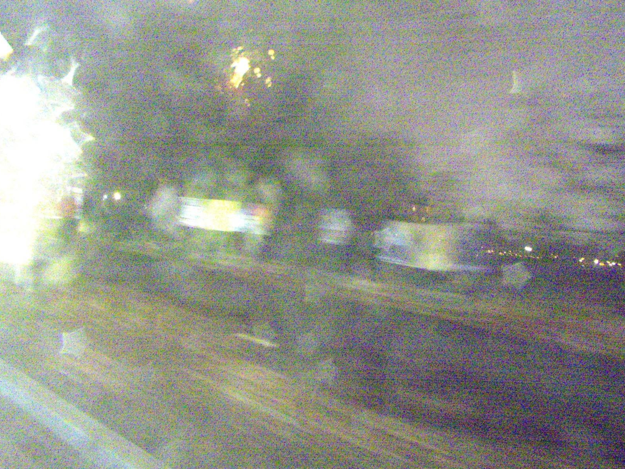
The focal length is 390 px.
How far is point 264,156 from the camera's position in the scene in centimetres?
1133

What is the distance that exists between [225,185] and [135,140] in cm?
317

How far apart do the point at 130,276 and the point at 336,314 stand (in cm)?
463

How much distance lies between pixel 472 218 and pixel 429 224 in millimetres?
824

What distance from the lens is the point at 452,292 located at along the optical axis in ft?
25.0

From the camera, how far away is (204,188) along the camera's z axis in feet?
40.8

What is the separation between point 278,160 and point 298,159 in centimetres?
259

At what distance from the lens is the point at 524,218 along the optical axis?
756 cm

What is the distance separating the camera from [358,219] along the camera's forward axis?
870 cm

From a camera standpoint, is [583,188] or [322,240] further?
[583,188]

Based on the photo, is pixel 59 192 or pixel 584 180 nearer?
pixel 584 180

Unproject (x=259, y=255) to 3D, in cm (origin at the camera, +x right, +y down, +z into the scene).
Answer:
(-141, 53, 1023)

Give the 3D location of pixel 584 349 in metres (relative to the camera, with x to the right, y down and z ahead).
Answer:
(4.15, 1.70, 5.82)

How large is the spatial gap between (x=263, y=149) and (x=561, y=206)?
7.53m

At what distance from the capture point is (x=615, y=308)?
248 inches

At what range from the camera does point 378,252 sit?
944 centimetres

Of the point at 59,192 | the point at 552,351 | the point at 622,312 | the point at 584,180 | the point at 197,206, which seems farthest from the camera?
the point at 59,192

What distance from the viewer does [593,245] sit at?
21.8 ft

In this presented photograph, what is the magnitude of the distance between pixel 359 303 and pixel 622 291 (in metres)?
4.45

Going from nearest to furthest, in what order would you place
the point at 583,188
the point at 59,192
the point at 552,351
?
the point at 552,351, the point at 583,188, the point at 59,192

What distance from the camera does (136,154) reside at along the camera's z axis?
13.4 metres

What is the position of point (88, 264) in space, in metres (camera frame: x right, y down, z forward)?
(-5.40, 0.70, 9.32)

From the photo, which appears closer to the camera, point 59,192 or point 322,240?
point 322,240
